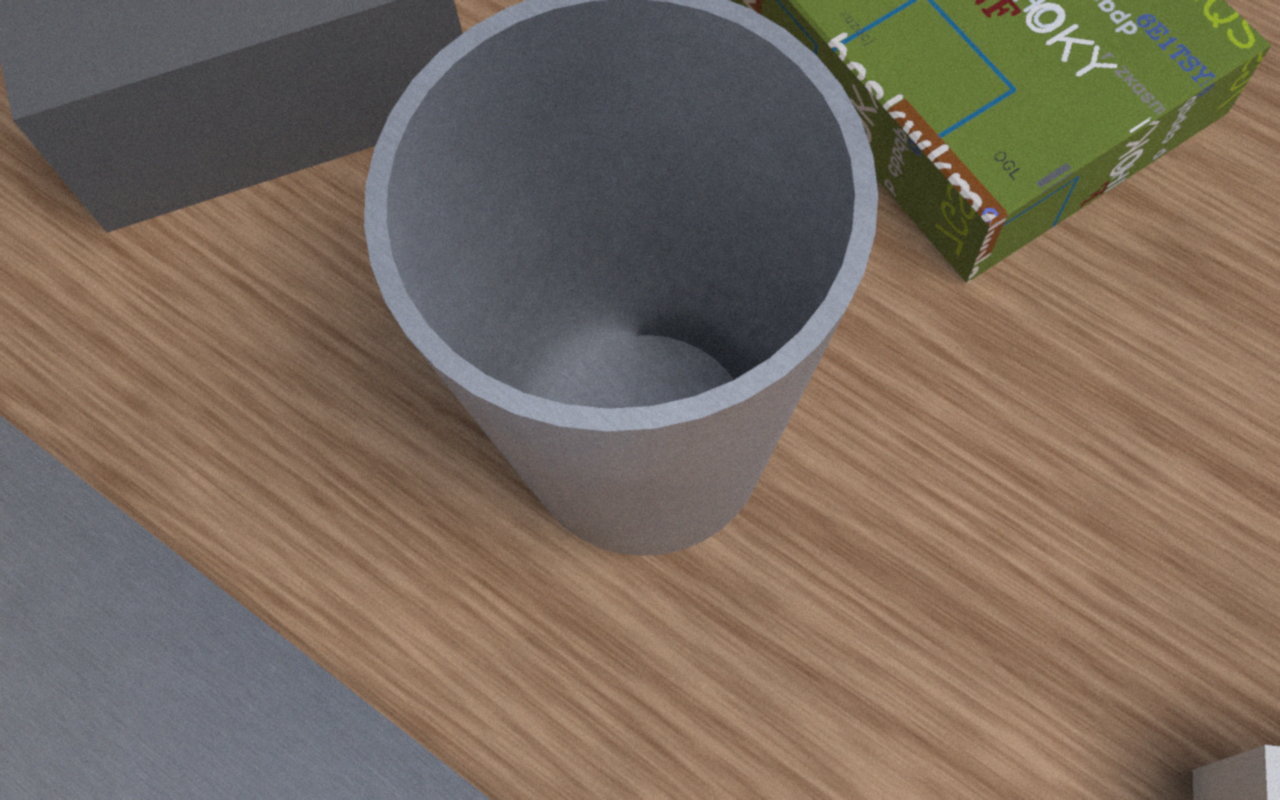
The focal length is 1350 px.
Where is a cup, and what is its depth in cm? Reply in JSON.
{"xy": [624, 248], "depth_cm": 24.5}
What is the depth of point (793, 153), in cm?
19.9
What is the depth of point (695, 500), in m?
0.22
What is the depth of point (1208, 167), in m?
0.29
